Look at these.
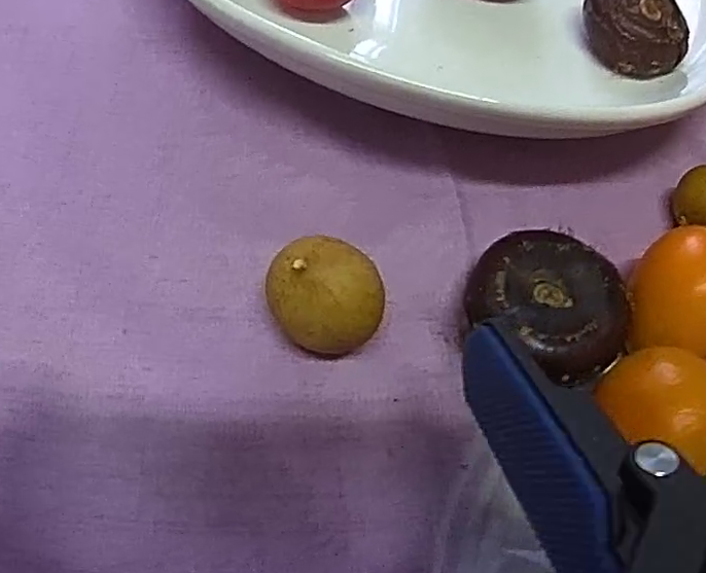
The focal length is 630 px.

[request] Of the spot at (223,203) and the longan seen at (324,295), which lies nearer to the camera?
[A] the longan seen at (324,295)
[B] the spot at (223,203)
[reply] [A] the longan seen at (324,295)
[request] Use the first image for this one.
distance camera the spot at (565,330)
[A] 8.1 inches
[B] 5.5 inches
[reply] [B] 5.5 inches
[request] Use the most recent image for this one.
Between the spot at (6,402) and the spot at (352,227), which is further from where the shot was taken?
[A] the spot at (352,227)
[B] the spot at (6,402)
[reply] [A] the spot at (352,227)
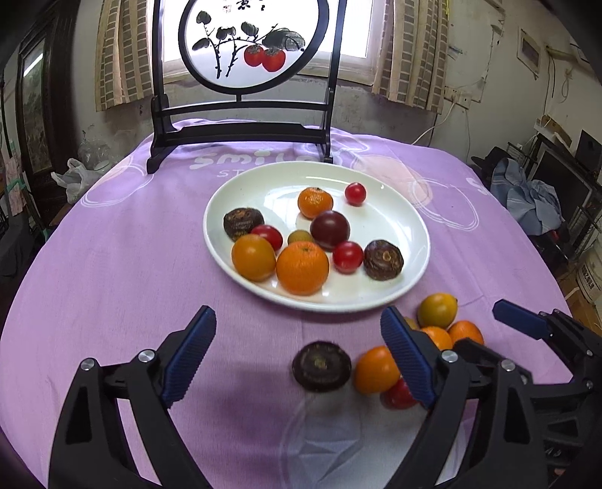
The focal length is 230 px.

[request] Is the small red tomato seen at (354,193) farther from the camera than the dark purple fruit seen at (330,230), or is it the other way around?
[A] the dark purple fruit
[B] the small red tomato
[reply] [B] the small red tomato
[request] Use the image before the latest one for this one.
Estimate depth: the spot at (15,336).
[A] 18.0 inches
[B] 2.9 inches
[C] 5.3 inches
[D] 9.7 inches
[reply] [C] 5.3 inches
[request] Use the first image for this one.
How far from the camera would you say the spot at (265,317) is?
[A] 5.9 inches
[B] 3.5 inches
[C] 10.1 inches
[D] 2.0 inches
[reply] [A] 5.9 inches
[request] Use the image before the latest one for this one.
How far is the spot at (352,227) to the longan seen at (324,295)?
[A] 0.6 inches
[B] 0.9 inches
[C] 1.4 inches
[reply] [C] 1.4 inches
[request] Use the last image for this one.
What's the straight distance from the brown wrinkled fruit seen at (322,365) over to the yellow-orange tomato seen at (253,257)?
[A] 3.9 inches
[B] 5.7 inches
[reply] [A] 3.9 inches
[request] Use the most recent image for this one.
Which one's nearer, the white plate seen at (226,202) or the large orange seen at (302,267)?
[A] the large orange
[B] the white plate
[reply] [A] the large orange
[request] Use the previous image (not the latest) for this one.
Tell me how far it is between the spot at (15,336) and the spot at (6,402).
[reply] 0.7 inches.
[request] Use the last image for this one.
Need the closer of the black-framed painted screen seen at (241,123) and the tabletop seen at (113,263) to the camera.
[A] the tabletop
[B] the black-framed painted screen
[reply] [A] the tabletop
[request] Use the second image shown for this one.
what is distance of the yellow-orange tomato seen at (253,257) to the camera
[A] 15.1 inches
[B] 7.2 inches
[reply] [B] 7.2 inches
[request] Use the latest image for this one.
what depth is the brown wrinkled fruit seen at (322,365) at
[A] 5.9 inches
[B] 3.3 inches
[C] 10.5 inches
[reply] [A] 5.9 inches
